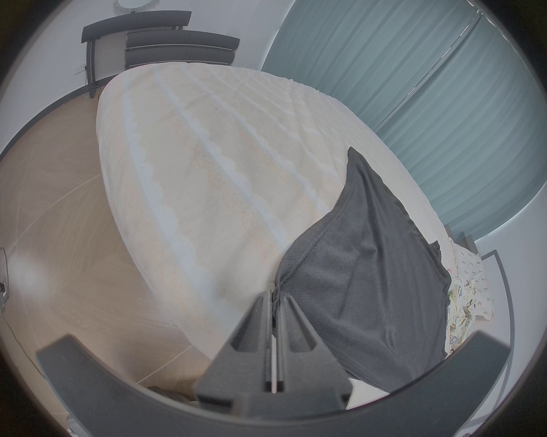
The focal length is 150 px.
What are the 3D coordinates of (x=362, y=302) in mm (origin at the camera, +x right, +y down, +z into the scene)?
(95, 89, 129)

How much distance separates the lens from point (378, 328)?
0.392 feet

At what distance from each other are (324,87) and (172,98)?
1810mm

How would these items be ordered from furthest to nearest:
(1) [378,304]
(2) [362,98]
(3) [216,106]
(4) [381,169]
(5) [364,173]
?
(2) [362,98]
(4) [381,169]
(5) [364,173]
(3) [216,106]
(1) [378,304]

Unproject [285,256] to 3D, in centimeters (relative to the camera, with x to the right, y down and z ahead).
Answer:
(1.1, 3.2, 12.1)

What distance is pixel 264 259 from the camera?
11.8 centimetres

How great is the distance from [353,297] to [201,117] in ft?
0.95

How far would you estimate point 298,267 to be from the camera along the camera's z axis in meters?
0.12

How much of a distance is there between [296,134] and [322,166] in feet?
0.28

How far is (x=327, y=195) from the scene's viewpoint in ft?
0.65

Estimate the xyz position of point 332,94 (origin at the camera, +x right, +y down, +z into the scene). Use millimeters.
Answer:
(647, -1335, 1239)

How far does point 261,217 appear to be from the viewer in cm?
13.6

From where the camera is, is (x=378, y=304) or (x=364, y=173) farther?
(x=364, y=173)

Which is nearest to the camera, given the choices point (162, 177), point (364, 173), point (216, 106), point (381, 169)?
point (162, 177)

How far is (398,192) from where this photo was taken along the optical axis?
40.1 centimetres

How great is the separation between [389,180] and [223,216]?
1.772ft

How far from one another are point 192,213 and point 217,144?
0.10m

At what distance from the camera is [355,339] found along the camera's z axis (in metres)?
0.10

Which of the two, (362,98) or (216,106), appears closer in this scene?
(216,106)

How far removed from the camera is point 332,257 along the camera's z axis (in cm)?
13.7

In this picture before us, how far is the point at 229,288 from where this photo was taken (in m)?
0.10

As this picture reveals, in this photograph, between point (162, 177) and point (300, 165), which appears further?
point (300, 165)

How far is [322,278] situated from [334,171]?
0.624 ft
